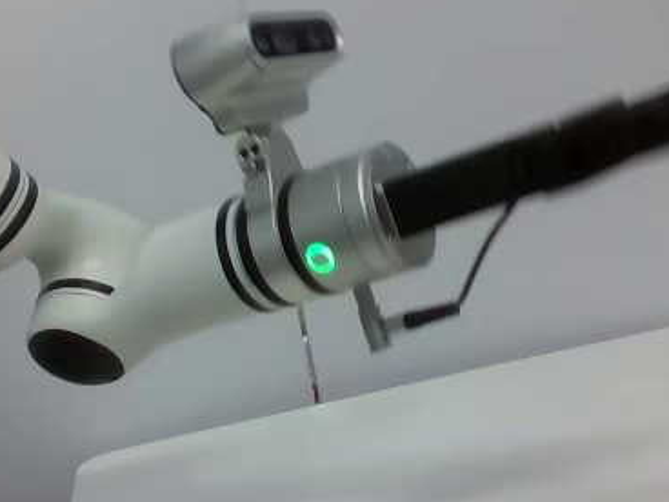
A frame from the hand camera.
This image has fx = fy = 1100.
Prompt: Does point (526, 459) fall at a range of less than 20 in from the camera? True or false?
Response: false

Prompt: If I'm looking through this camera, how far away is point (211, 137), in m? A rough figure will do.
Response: That's 0.83 m.

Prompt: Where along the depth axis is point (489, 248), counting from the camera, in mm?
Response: 871 mm from the camera.

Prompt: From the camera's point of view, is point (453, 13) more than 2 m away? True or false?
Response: false

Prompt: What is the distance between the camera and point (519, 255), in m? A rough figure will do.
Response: Around 0.88 m.

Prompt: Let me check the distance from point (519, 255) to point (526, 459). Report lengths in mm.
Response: About 261 mm apart.

